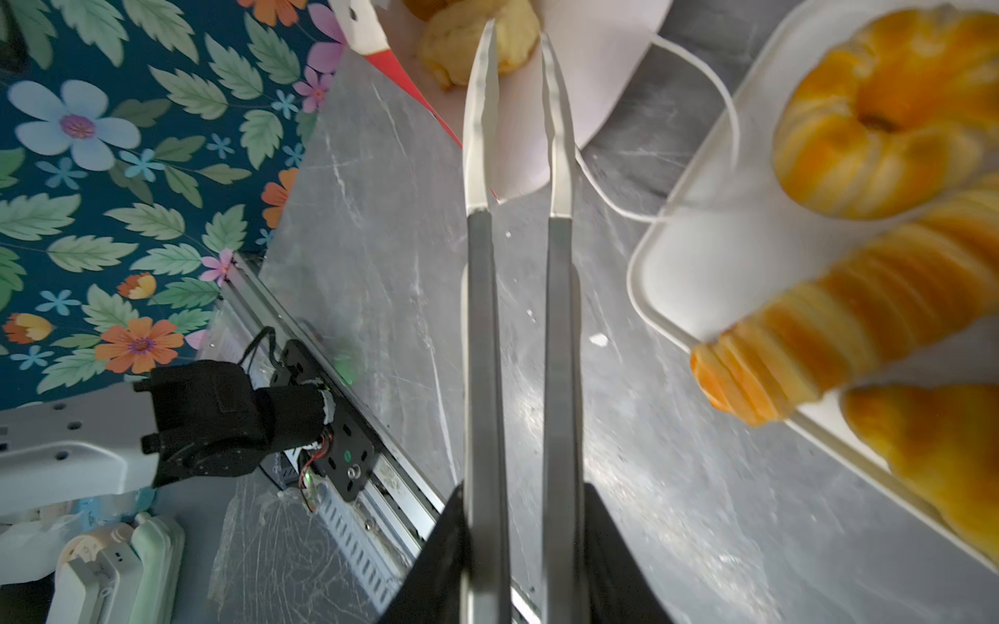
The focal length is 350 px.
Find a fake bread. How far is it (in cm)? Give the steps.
Position in the image: (464, 43)
Edge pixels: (418, 56), (539, 21)
Apparent span = √((539 − 418)² + (56 − 21)²) = 126 px
Physical span ≈ 9.9 cm
Distance from the camera = focal length × physical span ÷ apparent span = 350 × 9.9 ÷ 126 = 27.5 cm
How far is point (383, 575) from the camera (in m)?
0.333
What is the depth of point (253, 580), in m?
0.427
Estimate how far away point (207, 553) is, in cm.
48.1
